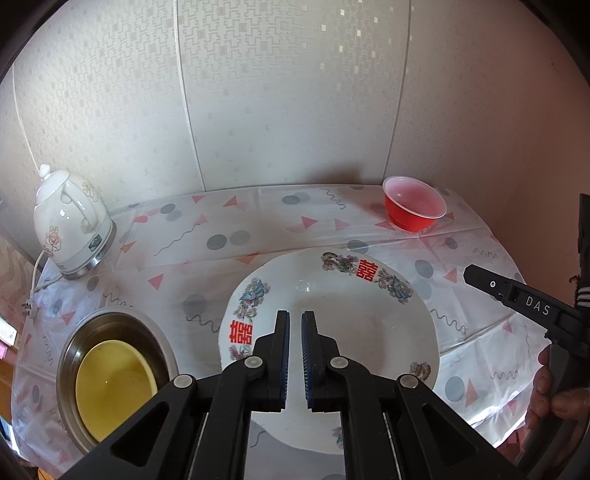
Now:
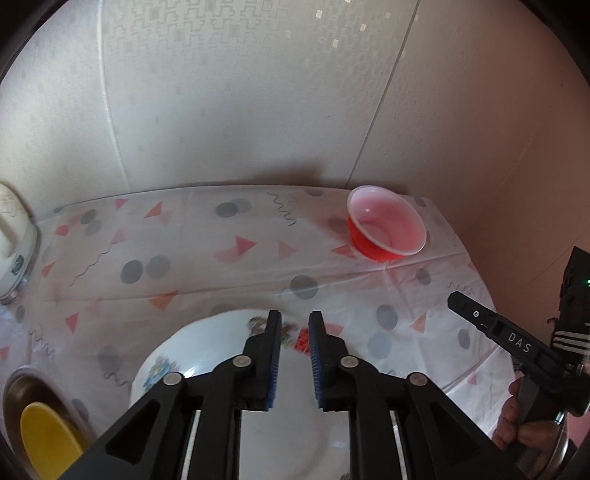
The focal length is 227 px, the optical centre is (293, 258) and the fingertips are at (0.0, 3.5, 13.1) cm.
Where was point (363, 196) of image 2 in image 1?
[395, 183]
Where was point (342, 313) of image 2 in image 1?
[388, 264]
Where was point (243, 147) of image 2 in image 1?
[298, 155]
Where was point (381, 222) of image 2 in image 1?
[412, 205]
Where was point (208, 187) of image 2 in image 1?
[272, 186]
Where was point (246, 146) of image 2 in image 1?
[301, 153]
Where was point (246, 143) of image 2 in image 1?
[301, 151]
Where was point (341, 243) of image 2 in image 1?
[382, 220]
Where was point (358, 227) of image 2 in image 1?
[393, 201]
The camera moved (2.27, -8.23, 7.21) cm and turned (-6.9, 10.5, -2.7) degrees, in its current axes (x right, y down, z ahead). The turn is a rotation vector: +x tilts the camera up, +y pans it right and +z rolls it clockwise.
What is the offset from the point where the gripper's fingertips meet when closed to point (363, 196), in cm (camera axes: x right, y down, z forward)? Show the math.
Same point in image 1: (395, 183)
Lens distortion: too large to triangulate
Estimated depth ≈ 29.2 cm
Right of the camera ≈ 9.6 cm
Down from the camera ≈ -8.4 cm
From the fingertips = (right, down, depth) - fingertips = (9.6, -8.4, 29.2) - (0.0, 3.5, 13.1) = (9.6, -11.9, 16.1) cm
Between the fingers? no
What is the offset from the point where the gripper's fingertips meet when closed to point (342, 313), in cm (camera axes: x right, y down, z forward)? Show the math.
Same point in image 1: (388, 264)
Lens distortion: small
Corrected for the turn = (388, 264) rotated by (6.9, -10.5, 2.7) degrees = (343, 240)
Shift in y = 240 - 313 = -73 px
Pixels from centre = 240 - 258 = -18 px
Depth = (focal length * move down - pixels from centre * move ahead) / shift = (227 * (-8.23) - (-18) * 7.21) / (-73) = (-1868.21 - (-129.78)) / (-73) = -1738.43 / (-73) = 23.8 cm
Right of the camera ≈ 5.3 cm
Down from the camera ≈ 6.0 cm
From the fingertips = (right, down, depth) - fingertips = (5.3, 6.0, 23.8) - (0.0, 3.5, 13.1) = (5.3, 2.5, 10.7) cm
Between the fingers? no
